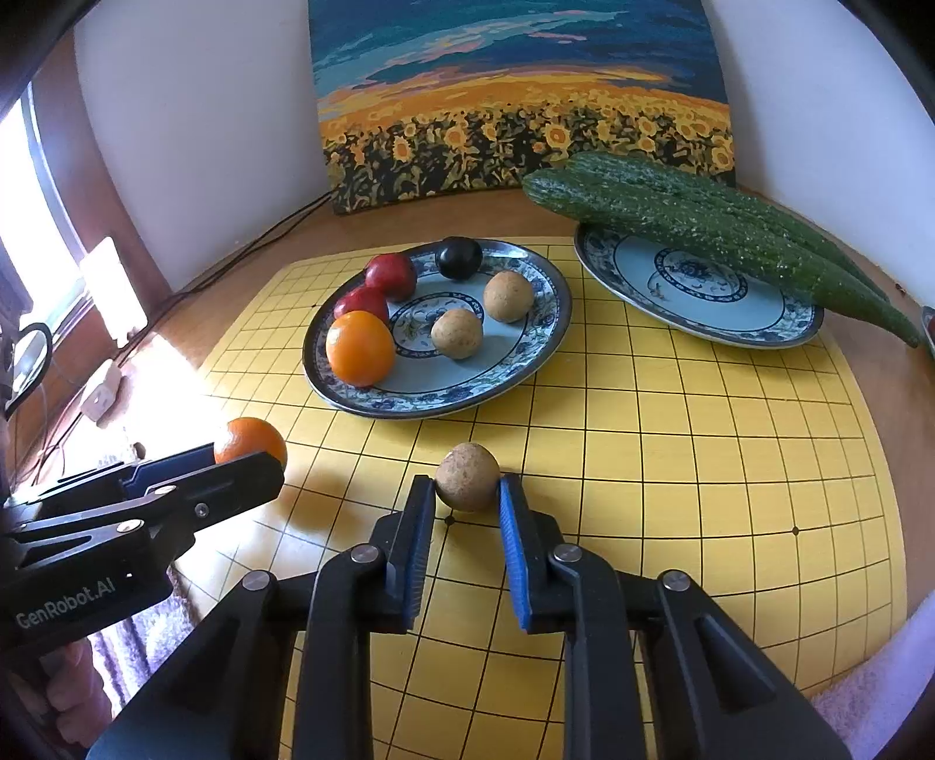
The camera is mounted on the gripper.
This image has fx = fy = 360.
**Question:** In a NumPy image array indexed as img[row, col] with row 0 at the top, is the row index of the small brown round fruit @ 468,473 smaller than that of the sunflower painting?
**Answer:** no

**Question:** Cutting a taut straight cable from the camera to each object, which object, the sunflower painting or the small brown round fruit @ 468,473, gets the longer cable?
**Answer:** the sunflower painting

